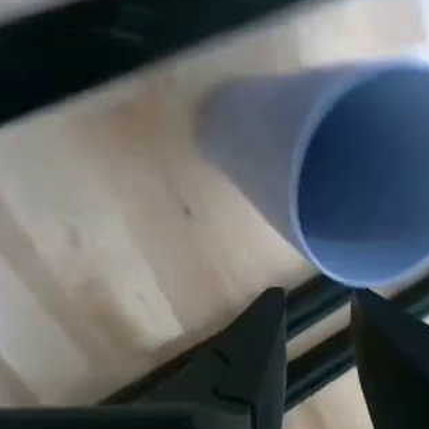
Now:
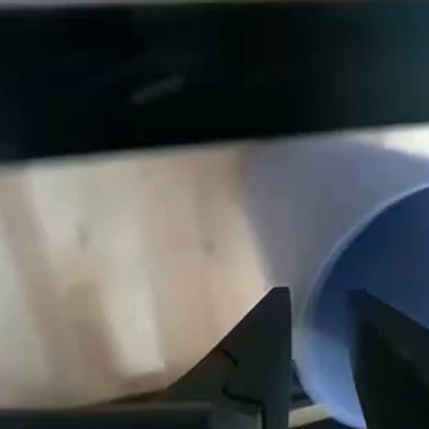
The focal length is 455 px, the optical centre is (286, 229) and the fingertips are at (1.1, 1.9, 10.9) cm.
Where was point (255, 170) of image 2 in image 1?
[205, 126]
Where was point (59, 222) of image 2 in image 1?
[46, 231]
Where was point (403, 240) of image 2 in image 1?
[348, 143]
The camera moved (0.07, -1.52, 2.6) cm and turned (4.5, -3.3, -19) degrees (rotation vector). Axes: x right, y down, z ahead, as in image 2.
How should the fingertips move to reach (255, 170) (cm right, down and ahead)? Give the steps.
Same point in image 1: (205, 126)
Lens distortion: small
Without the rotation = (205, 126) rotated by (-4.5, 3.3, 19) degrees = (264, 147)
Parallax in y = 147 - 170 = -23 px
Pixels from centre = 147 - 229 = -82 px
Depth = (focal length · move down - pixels from centre · move ahead) / parallax = (455 · (-1.52) - (-82) · 2.6) / (-23) = (-691.6 - (-213.2)) / (-23) = -478.4 / (-23) = 20.8 cm
Right of the camera = (x - centre x) · depth / focal length = (255 - 286) · 20.8 / 455 = -1.4 cm
Down from the camera = (y - centre y) · depth / focal length = (170 - 229) · 20.8 / 455 = -2.7 cm
Offset = (right, down, depth) - fingertips = (-1.4, -2.7, 20.8) - (1.1, 1.9, 10.9) = (-2.5, -4.6, 9.9) cm
Is that point where the fingertips would close? no
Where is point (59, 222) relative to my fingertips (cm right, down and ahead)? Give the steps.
Same point in image 1: (46, 231)
Lens distortion: small
Without the rotation = (46, 231) rotated by (-4.5, 3.3, 19) degrees = (85, 194)
Parallax in y = 194 - 222 = -28 px
Pixels from centre = 194 - 229 = -35 px
Depth = (focal length · move down - pixels from centre · move ahead) / parallax = (455 · (-1.52) - (-35) · 2.6) / (-28) = (-691.6 - (-91)) / (-28) = -600.6 / (-28) = 21.4 cm
Right of the camera = (x - centre x) · depth / focal length = (59 - 286) · 21.4 / 455 = -10.7 cm
Down from the camera = (y - centre y) · depth / focal length = (222 - 229) · 21.4 / 455 = -0.3 cm
Offset = (right, down, depth) - fingertips = (-10.7, -0.3, 21.4) - (1.1, 1.9, 10.9) = (-11.8, -2.2, 10.5) cm
Is that point where the fingertips would close? no
